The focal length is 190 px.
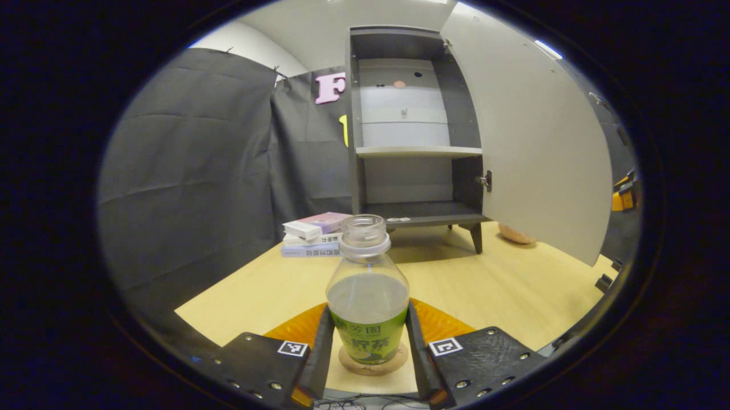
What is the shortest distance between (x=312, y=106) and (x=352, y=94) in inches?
33.49

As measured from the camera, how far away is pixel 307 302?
33.6 centimetres

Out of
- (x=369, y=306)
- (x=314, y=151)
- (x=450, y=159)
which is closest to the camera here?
(x=369, y=306)

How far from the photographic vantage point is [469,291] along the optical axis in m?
0.32

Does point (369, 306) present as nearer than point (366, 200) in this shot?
Yes

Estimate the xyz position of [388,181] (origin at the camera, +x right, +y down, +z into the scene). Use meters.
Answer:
(0.093, -0.116, 0.703)

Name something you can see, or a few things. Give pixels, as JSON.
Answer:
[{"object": "coaster", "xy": [371, 370]}, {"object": "bottle", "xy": [367, 296]}]

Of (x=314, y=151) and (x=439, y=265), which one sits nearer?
(x=439, y=265)

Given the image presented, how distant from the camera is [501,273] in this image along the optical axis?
1.157ft

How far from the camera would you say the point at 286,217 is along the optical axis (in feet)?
3.37

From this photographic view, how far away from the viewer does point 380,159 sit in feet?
2.24

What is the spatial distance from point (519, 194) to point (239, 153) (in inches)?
47.53

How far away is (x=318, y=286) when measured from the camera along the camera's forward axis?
0.40 metres

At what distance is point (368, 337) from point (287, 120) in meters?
1.29

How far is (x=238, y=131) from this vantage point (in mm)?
789

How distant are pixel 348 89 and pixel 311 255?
594 millimetres

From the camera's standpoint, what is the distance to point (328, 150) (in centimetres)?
100.7

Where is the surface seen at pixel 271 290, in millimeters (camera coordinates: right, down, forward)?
(-232, 237, 370)
